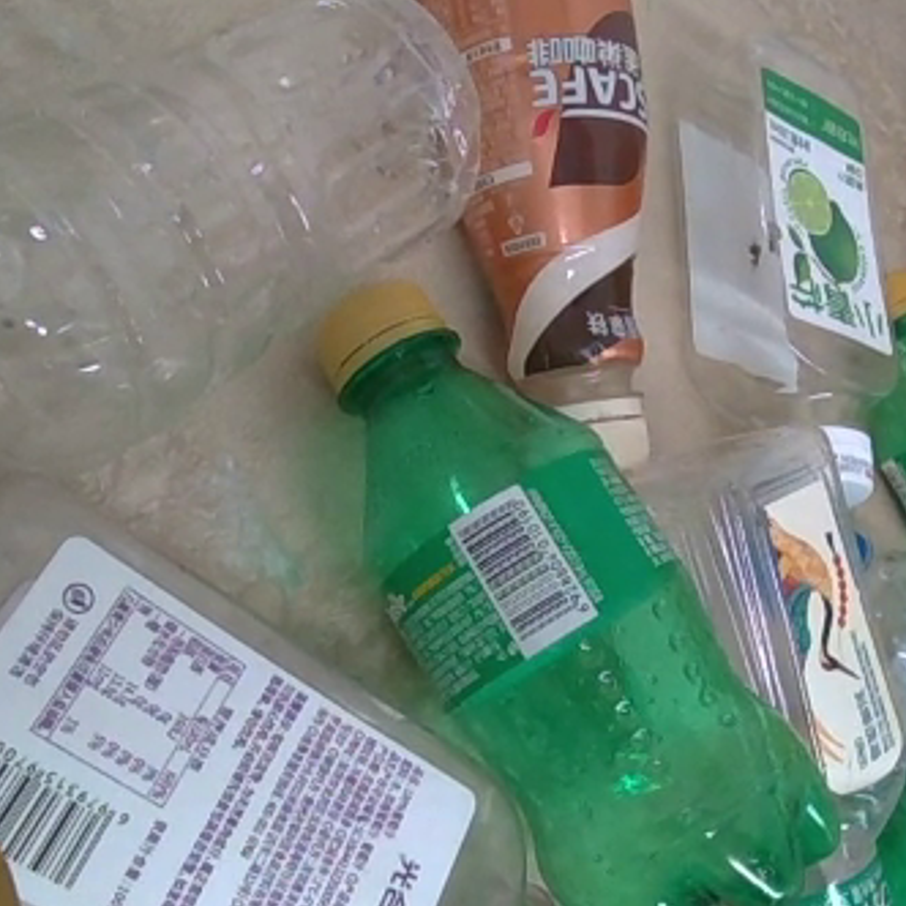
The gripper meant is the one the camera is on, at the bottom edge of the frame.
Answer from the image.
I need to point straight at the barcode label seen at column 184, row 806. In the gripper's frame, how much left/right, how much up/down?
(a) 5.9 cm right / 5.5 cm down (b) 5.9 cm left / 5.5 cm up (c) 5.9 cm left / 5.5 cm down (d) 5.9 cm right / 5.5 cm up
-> c
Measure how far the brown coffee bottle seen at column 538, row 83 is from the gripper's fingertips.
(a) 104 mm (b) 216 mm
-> b
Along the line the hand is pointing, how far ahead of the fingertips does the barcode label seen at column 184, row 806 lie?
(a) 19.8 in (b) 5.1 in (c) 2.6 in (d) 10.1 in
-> c
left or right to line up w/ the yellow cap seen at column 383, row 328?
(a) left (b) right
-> a
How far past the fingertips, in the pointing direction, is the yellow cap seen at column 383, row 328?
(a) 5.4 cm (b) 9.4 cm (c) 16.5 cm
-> c
